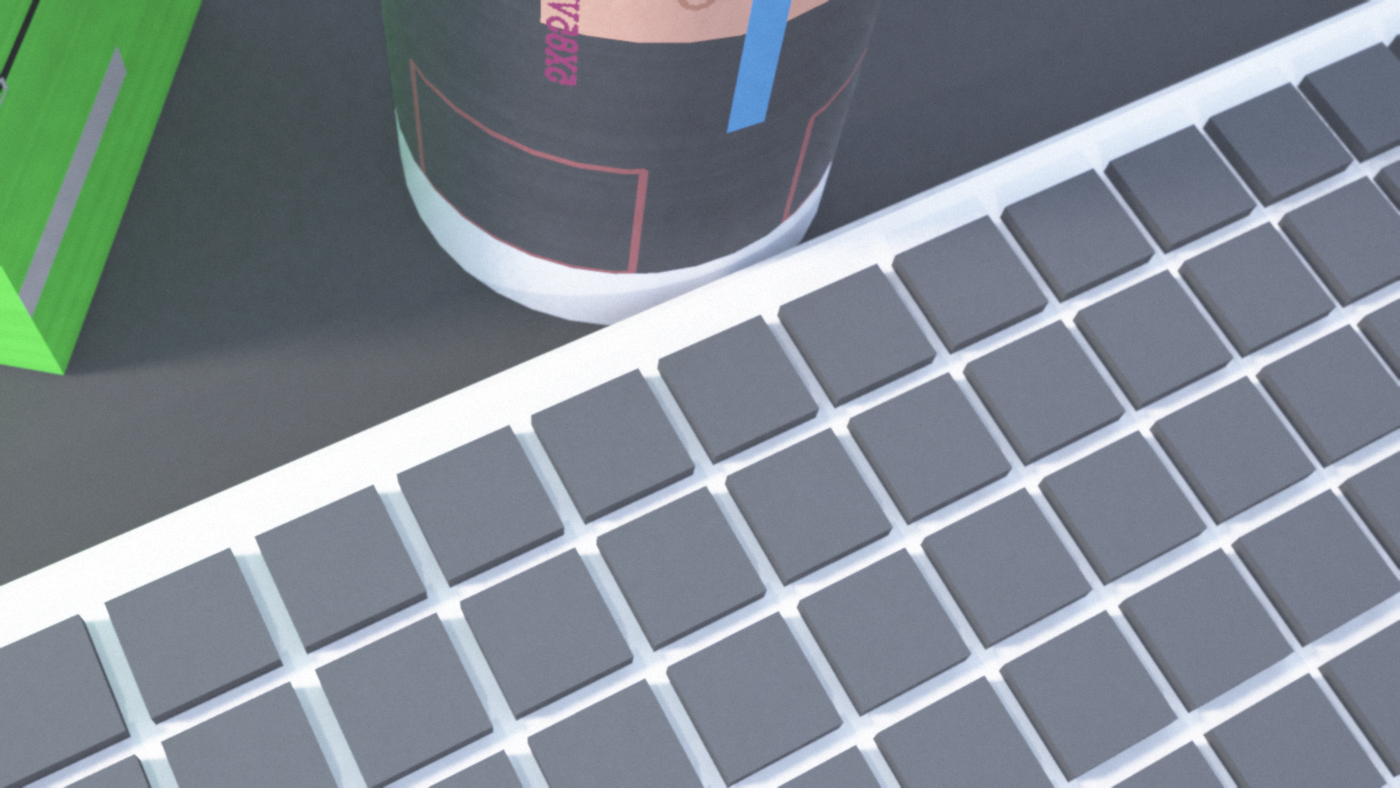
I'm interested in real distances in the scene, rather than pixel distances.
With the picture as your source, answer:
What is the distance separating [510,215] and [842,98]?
0.154 feet

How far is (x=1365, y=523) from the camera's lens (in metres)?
0.22

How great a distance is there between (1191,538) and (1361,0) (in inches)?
4.75

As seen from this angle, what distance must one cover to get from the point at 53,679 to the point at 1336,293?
0.594 feet

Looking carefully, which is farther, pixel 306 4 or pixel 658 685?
pixel 306 4

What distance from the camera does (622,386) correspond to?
0.21 m

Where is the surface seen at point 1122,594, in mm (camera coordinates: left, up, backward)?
(-55, -26, -208)

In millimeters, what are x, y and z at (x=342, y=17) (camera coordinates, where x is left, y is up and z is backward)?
(57, 60, -254)

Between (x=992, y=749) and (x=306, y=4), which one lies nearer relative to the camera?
(x=992, y=749)

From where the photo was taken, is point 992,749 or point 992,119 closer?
point 992,749

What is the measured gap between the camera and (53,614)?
0.19 m

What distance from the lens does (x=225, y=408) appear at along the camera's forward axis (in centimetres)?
22.2

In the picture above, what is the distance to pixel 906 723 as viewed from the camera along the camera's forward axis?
194mm

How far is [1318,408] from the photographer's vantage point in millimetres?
220

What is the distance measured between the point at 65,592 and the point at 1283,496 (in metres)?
0.16

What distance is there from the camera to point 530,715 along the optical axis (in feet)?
0.63

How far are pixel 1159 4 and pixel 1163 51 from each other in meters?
0.01

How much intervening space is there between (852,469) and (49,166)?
111mm

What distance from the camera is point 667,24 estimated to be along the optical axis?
0.17m

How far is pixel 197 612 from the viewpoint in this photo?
0.19 metres

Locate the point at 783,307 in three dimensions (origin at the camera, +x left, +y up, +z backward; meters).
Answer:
(-0.012, 0.012, -0.219)
